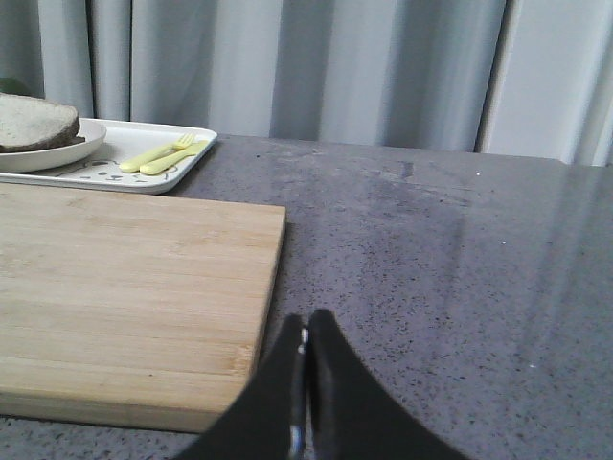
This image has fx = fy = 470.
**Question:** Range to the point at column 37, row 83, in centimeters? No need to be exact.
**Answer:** 78cm

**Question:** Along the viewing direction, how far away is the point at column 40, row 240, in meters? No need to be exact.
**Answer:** 0.33m

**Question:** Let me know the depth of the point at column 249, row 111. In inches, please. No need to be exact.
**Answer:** 30in

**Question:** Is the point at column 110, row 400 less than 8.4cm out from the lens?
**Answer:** no

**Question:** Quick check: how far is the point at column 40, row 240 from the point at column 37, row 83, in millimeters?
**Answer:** 570mm

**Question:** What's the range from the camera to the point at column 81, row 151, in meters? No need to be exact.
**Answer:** 0.51m

